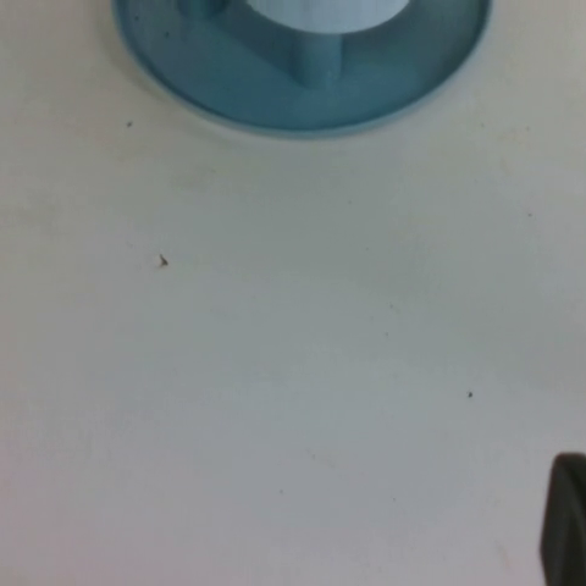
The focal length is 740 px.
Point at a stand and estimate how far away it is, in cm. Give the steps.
Location: (287, 99)
Edges: (143, 67), (458, 67)
Apparent size = 458 - 143 = 315 px
Physical size: about 15.1 cm
Depth = focal length * physical size / apparent size = 740 * 15.1 / 315 = 35.5 cm
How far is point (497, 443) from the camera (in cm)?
29.0
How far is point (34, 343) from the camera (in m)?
0.31
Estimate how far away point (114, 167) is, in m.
0.34
